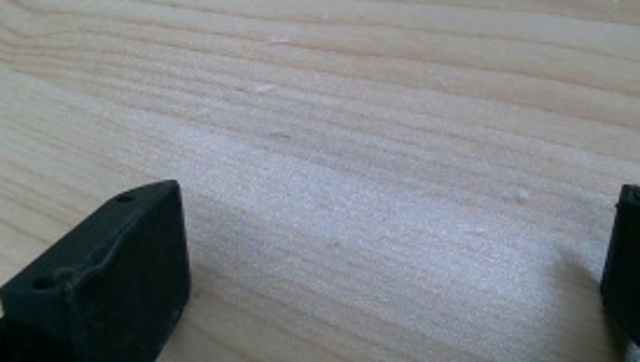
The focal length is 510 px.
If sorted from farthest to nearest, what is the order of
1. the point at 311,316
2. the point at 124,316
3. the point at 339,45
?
the point at 339,45 → the point at 311,316 → the point at 124,316

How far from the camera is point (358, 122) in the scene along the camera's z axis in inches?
4.64

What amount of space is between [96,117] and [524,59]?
104 mm

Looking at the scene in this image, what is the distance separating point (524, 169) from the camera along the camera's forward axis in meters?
0.11

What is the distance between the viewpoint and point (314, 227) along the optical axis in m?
0.11

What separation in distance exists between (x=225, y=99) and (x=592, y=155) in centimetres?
8.6

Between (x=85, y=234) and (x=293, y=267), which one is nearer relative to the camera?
(x=85, y=234)

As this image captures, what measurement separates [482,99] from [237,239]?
0.07 metres

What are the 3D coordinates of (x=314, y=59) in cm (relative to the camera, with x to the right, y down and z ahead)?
(-0.1, -3.0, 12.8)

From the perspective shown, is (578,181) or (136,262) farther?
(578,181)

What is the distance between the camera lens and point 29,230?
0.11 meters

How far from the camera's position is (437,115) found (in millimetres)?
118

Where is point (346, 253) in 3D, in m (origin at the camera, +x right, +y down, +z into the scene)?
(0.006, 0.015, 0.103)

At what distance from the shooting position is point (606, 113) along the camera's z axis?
4.55 inches

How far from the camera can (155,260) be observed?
7.5cm

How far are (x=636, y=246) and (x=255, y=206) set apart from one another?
72 millimetres

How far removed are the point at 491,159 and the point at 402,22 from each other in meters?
0.04

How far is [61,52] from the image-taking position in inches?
5.23

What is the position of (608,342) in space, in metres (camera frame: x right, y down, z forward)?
(0.055, 0.030, 0.092)

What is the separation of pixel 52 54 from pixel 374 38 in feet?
0.27

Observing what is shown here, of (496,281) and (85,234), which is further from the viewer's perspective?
(496,281)

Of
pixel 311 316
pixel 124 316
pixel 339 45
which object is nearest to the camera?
pixel 124 316

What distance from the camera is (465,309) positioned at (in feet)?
0.32
